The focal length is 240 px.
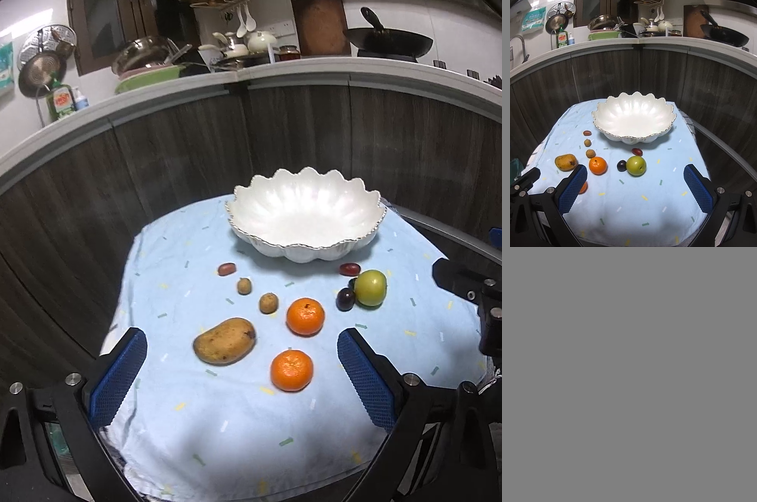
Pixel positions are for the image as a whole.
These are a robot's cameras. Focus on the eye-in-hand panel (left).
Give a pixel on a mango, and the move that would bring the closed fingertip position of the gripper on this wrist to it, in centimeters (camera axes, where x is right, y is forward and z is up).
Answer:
(224, 341), offset (-2.3, 11.9, -5.8)

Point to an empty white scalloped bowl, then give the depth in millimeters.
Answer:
(370, 234), 310 millimeters

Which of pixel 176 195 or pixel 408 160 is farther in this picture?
pixel 176 195

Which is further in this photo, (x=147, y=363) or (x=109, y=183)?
(x=109, y=183)

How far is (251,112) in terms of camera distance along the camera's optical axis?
705 mm

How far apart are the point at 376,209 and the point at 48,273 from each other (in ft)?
2.422

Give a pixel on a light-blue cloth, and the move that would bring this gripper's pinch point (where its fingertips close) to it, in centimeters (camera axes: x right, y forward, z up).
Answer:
(237, 425), offset (-0.7, 6.6, -13.6)

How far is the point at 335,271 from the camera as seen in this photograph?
0.351 meters

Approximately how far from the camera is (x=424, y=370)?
7.70 inches

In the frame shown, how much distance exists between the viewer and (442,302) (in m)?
0.258

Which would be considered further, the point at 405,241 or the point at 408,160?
the point at 408,160

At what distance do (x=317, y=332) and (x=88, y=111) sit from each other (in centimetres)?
61.6

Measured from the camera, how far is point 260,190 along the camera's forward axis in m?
0.498

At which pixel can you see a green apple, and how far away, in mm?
[370,288], 269 mm

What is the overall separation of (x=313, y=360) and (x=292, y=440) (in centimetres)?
9.5

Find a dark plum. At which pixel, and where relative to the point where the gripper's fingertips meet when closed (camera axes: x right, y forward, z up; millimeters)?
[345,299], offset (128, 157, -20)

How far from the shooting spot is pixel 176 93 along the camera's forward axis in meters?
0.530

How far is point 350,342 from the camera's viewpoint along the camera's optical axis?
95 mm

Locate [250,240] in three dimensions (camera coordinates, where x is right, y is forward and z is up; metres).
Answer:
(0.000, 0.343, 0.015)

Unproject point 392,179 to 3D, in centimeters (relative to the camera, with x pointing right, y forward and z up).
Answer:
(37.2, 52.3, 19.0)

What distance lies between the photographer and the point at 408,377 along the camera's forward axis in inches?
2.49

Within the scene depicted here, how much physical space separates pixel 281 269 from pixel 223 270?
0.092m
